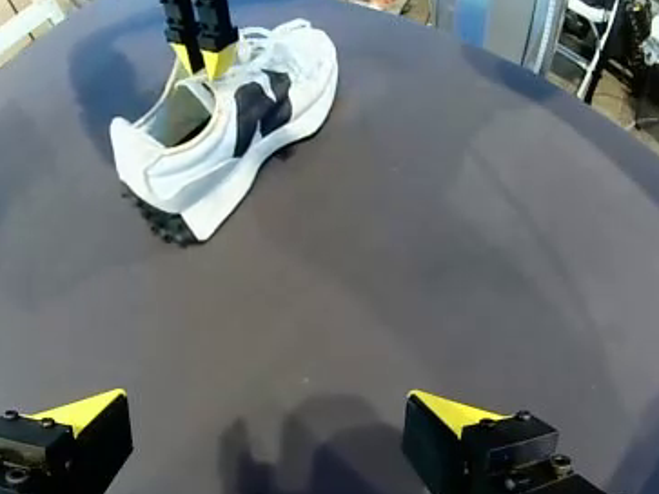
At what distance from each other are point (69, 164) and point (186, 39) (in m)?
0.265

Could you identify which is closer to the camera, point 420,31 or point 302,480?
point 302,480

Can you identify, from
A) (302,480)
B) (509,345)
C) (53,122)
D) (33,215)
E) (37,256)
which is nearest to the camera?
(302,480)

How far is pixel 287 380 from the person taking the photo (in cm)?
26.4

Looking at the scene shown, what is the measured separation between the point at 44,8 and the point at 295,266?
1779 millimetres

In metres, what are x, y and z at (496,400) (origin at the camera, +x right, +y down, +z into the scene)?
(0.125, 0.109, 0.246)

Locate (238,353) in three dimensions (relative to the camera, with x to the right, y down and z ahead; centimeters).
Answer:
(-6.7, 8.0, 27.5)

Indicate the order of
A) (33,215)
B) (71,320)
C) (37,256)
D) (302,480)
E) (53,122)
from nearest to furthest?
(302,480)
(71,320)
(37,256)
(33,215)
(53,122)

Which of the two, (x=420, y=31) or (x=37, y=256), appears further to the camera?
(x=420, y=31)

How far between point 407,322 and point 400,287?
0.093 feet

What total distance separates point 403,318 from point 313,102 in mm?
222

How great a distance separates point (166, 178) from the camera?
0.884 ft

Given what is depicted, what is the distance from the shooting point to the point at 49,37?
26.89 inches

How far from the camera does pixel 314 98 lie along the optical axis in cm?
36.0

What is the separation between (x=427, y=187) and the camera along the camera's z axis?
13.39 inches

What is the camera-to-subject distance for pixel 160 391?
26.0 cm

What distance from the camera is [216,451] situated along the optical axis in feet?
0.779

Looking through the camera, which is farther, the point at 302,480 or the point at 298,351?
the point at 298,351

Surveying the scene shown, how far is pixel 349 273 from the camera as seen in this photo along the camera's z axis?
303 millimetres

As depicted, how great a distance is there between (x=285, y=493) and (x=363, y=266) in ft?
0.594

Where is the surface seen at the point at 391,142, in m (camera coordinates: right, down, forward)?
(0.063, -0.103, 0.370)

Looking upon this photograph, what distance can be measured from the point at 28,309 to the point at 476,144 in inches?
19.36

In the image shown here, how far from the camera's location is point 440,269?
0.300 m
